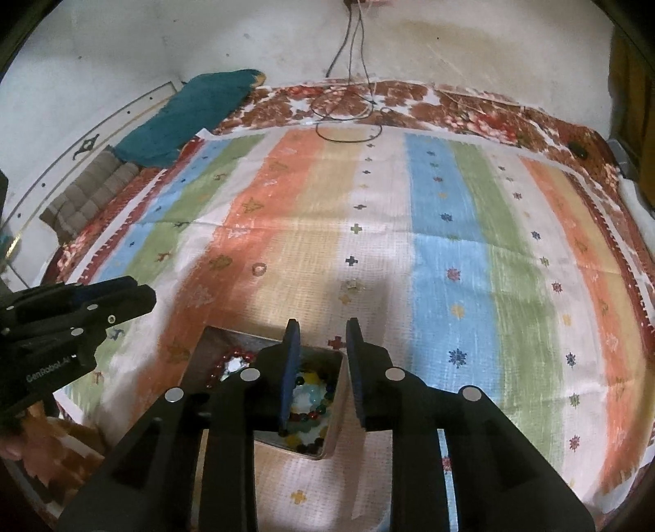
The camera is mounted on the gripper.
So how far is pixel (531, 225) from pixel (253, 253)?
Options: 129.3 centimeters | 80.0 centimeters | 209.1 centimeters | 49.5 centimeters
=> 49.5 centimeters
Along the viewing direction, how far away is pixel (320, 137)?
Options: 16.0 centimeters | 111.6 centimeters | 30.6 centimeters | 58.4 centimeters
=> 58.4 centimeters
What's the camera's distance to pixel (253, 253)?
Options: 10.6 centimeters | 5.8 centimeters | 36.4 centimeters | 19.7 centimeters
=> 36.4 centimeters
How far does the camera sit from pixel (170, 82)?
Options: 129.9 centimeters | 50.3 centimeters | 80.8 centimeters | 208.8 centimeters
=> 80.8 centimeters
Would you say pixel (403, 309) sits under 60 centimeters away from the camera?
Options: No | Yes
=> Yes
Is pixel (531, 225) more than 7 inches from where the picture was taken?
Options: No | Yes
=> Yes
